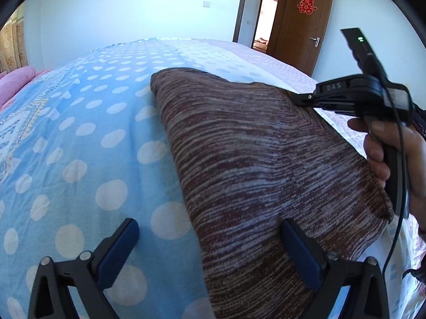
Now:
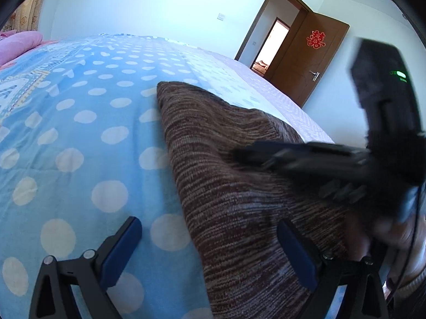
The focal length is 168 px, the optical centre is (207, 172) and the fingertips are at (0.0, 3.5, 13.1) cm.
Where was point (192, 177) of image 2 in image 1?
[188, 156]
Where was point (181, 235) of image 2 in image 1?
[182, 221]
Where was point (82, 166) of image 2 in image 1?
[86, 173]
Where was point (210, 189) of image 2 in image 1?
[207, 167]
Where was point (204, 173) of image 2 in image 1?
[200, 150]
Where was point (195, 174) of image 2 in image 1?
[190, 153]
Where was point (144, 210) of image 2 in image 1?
[144, 202]
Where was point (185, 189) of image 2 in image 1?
[182, 170]
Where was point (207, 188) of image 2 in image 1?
[203, 166]
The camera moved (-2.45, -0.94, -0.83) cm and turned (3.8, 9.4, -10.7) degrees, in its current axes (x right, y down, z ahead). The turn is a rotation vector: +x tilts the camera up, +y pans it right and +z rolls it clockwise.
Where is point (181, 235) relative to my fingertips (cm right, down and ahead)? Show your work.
In image 1: (182, 221)
Lens distortion: small
Corrected for the turn = (182, 221) rotated by (-3.8, -9.4, 10.7) degrees = (142, 227)
Parallax in x = 142 - 181 = -39 px
Pixels from centre = 142 - 207 = -65 px
Depth = (focal length · move right - pixels from centre · move ahead) / parallax = (168 · (-2.45) - (-65) · (-0.83)) / (-39) = (-411.6 - 53.95) / (-39) = -465.55 / (-39) = 11.9 cm
Right of the camera ≈ -1.9 cm
Down from the camera ≈ 4.7 cm
Offset = (right, down, depth) - fingertips = (-1.9, 4.7, 11.9) - (0.0, 3.5, 13.1) = (-1.9, 1.2, -1.2) cm
Between the fingers? yes
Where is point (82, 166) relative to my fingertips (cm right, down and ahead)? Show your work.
In image 1: (86, 173)
Lens distortion: large, but it has little effect on this depth
Corrected for the turn = (86, 173) rotated by (-3.8, -9.4, 10.7) degrees = (40, 156)
Parallax in x = 40 - 82 = -42 px
Pixels from centre = 40 - 207 = -167 px
Depth = (focal length · move right - pixels from centre · move ahead) / parallax = (168 · (-2.45) - (-167) · (-0.83)) / (-42) = (-411.6 - 138.61) / (-42) = -550.21 / (-42) = 13.1 cm
Right of the camera ≈ -12.2 cm
Down from the camera ≈ -0.5 cm
Offset = (right, down, depth) - fingertips = (-12.2, -0.5, 13.1) - (0.0, 3.5, 13.1) = (-12.2, -4.0, 0.0) cm
Between the fingers? no
